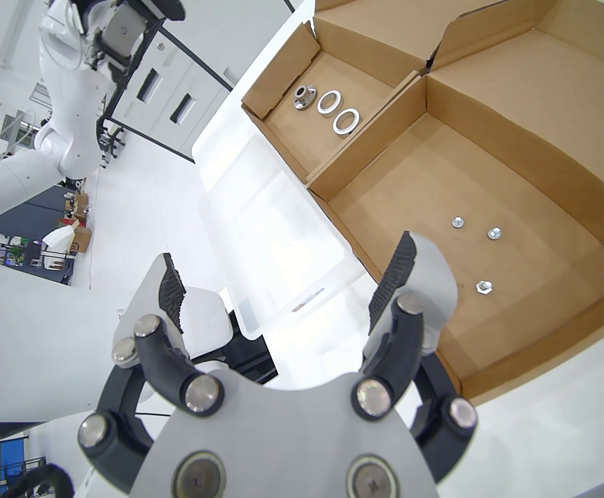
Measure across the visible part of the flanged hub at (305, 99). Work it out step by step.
Physical size ≈ 5.0 cm
Opposite edges: (305, 109), (306, 85)
Size in pixels = sqrt((306 - 305)^2 + (109 - 85)^2) = 24 px
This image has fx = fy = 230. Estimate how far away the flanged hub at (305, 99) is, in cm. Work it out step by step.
Depth = focal length * physical size / size in pixels = 230 * 5.0 / 24 = 47.9 cm
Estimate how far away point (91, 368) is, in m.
0.331
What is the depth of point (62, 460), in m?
2.048
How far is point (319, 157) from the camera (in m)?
0.431
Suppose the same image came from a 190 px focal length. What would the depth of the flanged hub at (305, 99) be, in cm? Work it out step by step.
Depth = focal length * physical size / size in pixels = 190 * 5.0 / 24 = 39.6 cm
